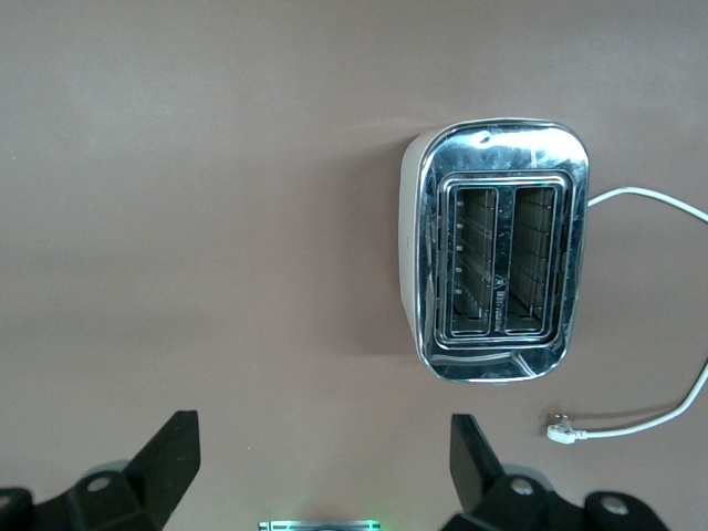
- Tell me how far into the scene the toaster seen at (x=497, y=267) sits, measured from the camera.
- The toaster seen at (x=497, y=267) lies at roughly 393 millimeters from the camera.
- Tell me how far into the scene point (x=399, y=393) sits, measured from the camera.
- Point (x=399, y=393) lies at roughly 627 millimeters from the camera.
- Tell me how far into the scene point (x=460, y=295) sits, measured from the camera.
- Point (x=460, y=295) lies at roughly 479 millimeters from the camera.
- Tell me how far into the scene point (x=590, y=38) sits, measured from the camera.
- Point (x=590, y=38) lies at roughly 504 millimeters from the camera.
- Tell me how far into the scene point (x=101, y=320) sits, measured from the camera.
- Point (x=101, y=320) lies at roughly 593 millimeters from the camera.
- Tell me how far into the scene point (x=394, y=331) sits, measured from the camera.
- Point (x=394, y=331) lies at roughly 600 millimeters from the camera.
